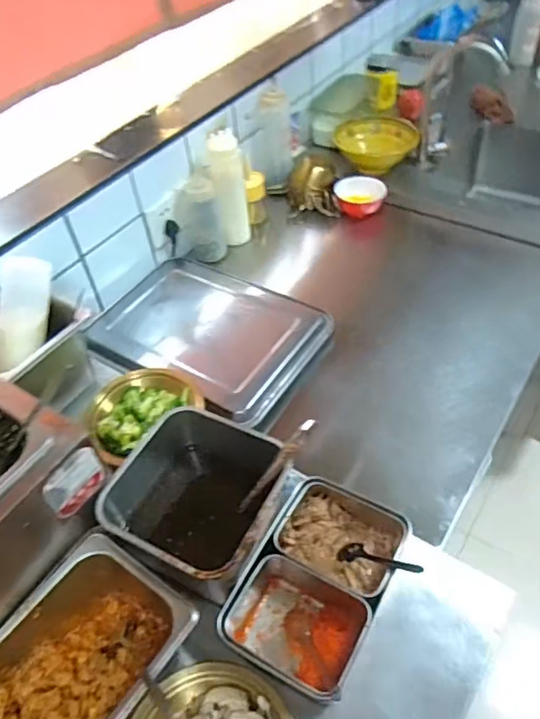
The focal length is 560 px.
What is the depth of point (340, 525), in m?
0.659
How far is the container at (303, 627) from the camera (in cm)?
62.7
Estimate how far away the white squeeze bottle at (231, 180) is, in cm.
112.9
